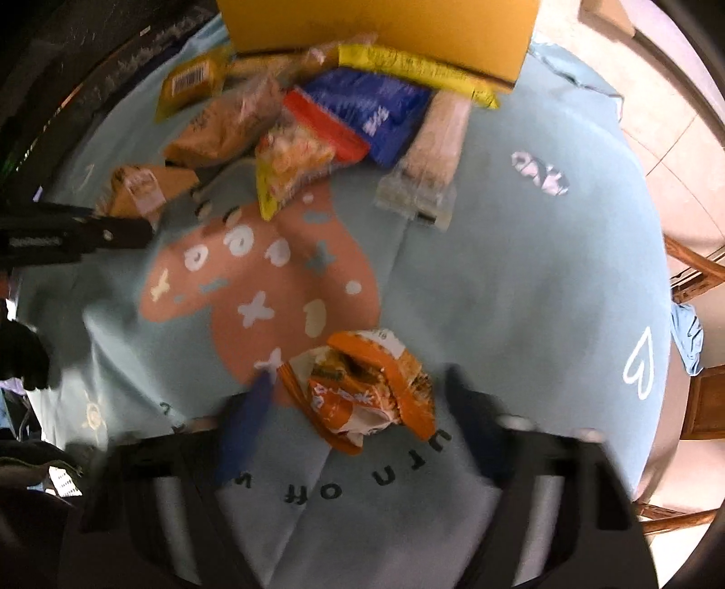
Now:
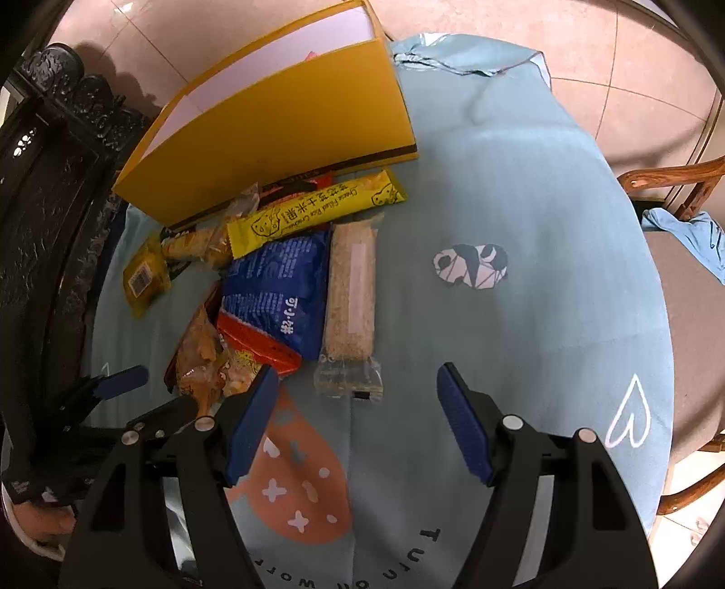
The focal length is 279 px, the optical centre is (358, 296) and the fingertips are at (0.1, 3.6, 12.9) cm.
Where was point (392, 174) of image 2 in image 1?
[491, 89]
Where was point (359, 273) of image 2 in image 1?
[458, 121]
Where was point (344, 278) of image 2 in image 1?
[445, 117]
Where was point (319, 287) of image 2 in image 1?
[408, 121]
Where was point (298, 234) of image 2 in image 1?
[403, 80]
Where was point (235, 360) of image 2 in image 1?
[291, 130]
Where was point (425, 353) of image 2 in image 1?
[493, 209]
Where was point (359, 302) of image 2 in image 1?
[454, 137]
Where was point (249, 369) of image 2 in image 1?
[307, 141]
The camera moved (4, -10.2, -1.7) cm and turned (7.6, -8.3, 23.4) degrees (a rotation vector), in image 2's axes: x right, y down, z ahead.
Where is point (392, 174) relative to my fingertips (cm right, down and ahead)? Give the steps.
Same point in image 1: (491, 89)
Lens distortion: too large to triangulate
Depth: about 20.8 cm
Right of the camera: about 2.7 cm
Down from the camera: about -9.8 cm
Offset = (right, down, depth) - fingertips = (2.7, -9.8, 20.8) - (0.1, 3.6, 12.9) = (2.6, -13.4, 7.9) cm
Between the fingers? no
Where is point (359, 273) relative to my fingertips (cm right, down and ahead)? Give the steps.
Same point in image 1: (458, 121)
Lens distortion: too large to triangulate
Depth: about 17.6 cm
Right of the camera = (x - centre x) * depth / focal length = (359 - 358) * 17.6 / 279 = 0.1 cm
Down from the camera = (y - centre y) * depth / focal length = (273 - 296) * 17.6 / 279 = -1.5 cm
Offset = (right, down, depth) - fingertips = (0.1, -1.5, 17.6) - (0.1, 3.6, 12.9) = (0.0, -5.1, 4.7) cm
Between the fingers? no
